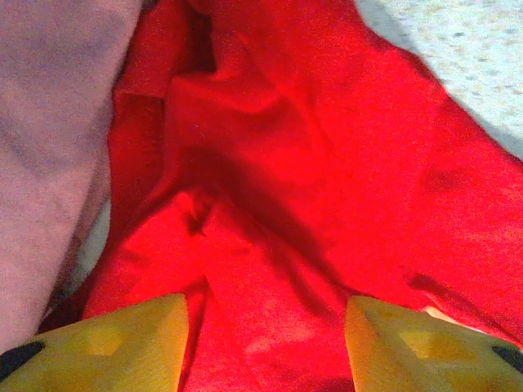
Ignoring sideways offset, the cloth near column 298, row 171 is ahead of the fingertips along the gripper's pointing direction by eight centimetres.
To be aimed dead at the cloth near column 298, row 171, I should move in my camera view up.
